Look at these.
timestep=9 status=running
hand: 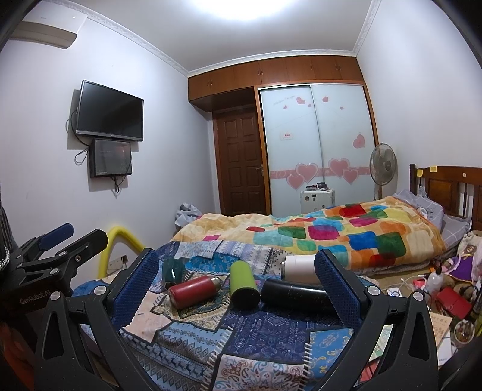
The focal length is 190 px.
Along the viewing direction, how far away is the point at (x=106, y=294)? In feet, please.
0.2 ft
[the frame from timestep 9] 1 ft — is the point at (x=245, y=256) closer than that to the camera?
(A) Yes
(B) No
(B) No
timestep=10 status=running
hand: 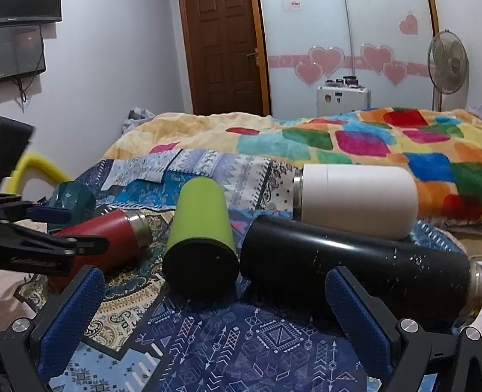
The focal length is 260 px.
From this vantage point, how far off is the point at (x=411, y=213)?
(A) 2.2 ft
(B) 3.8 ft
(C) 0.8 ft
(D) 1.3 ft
(C) 0.8 ft
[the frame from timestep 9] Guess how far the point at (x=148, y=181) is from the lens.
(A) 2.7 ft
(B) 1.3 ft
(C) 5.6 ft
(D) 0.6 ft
(C) 5.6 ft
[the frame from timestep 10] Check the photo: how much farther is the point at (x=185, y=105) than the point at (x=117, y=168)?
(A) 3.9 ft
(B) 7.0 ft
(B) 7.0 ft
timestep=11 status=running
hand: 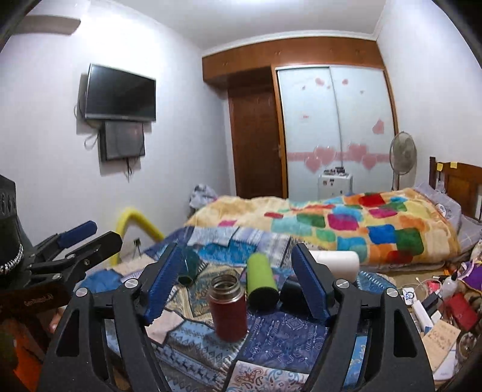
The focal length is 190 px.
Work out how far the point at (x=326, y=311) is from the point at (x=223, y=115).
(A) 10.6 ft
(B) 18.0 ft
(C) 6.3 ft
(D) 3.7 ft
(A) 10.6 ft
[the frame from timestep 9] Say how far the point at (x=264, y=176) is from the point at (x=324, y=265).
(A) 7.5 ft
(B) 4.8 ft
(A) 7.5 ft
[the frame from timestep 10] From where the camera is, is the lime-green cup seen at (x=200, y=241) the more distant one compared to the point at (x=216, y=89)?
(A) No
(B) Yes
(A) No
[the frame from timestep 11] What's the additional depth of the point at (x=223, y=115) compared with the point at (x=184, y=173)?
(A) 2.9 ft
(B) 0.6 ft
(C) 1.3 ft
(A) 2.9 ft
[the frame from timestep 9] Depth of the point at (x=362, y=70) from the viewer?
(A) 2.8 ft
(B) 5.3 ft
(B) 5.3 ft
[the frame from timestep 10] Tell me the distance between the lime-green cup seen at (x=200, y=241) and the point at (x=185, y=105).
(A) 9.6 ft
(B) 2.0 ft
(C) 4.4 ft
(A) 9.6 ft
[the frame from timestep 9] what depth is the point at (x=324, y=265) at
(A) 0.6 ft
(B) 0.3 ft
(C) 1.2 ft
(B) 0.3 ft
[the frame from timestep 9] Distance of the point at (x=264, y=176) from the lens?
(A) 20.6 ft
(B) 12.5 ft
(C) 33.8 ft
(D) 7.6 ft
(D) 7.6 ft
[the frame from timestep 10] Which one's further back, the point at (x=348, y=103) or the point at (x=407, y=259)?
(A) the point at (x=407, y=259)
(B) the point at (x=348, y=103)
(B) the point at (x=348, y=103)
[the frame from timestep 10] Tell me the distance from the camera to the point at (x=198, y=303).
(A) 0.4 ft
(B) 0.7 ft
(B) 0.7 ft
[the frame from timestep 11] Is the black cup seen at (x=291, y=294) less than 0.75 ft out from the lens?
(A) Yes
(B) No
(B) No
